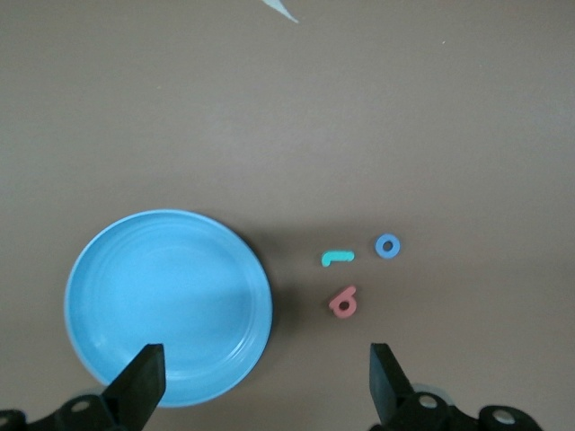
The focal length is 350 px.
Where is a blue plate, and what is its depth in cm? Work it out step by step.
Position in the image: (168, 277)
Edge pixels: (73, 268), (265, 342)
Apparent size = sqrt((265 - 73)**2 + (342 - 268)**2) = 206 px
Physical size ~ 19.6 cm
Distance = focal length * physical size / apparent size = 350 * 19.6 / 206 = 33.3 cm
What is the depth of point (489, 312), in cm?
37.3
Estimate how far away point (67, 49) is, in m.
0.329
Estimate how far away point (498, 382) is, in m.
0.381
